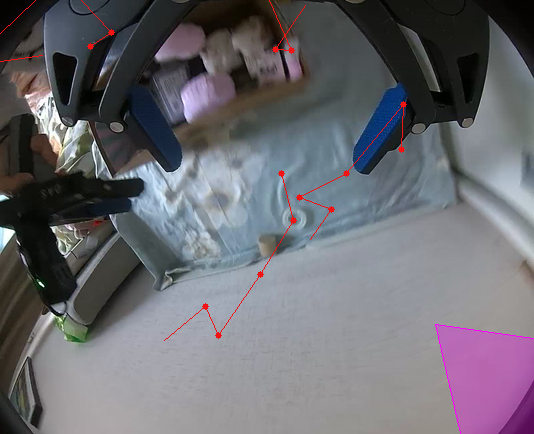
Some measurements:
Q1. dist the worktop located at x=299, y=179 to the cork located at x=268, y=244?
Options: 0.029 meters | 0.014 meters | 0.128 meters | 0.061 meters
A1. 0.128 meters

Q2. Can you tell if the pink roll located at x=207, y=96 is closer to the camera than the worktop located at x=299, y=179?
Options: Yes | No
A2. Yes

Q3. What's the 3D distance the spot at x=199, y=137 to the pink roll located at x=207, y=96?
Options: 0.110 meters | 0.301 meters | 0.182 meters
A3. 0.110 meters

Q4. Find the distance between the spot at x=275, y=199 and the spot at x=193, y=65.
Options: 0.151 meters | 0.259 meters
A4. 0.259 meters

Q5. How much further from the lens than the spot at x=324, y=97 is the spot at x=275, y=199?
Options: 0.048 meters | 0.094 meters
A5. 0.094 meters

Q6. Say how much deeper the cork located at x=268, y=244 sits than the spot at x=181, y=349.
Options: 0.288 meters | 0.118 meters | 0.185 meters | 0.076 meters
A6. 0.118 meters

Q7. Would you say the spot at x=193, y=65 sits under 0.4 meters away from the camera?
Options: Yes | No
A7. Yes

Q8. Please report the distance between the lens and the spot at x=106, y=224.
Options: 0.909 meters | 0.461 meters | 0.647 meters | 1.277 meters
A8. 0.647 meters

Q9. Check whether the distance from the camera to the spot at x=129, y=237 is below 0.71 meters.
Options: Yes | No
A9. Yes

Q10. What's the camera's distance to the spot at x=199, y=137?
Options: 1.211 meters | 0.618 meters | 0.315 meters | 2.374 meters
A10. 0.315 meters

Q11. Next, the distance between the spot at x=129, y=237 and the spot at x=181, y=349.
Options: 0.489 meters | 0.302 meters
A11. 0.302 meters

